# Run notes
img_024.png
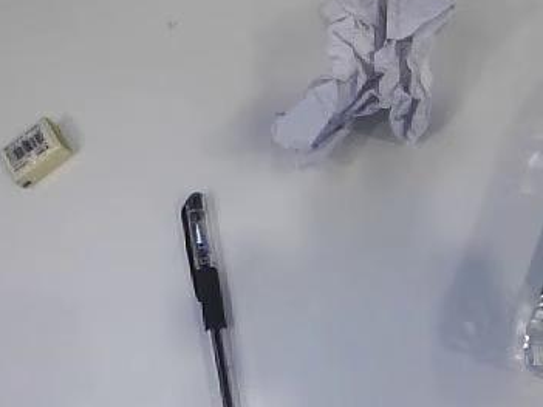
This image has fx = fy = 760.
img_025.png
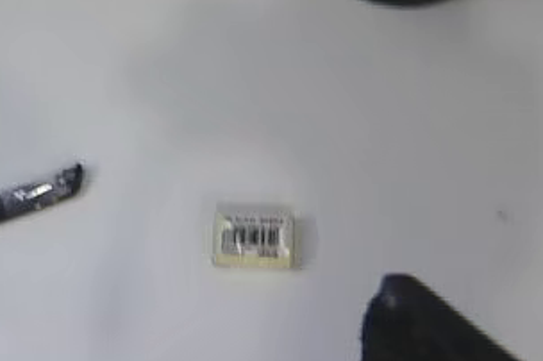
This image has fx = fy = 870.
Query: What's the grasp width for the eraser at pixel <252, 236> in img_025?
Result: Around 3.4 cm, I'd say.
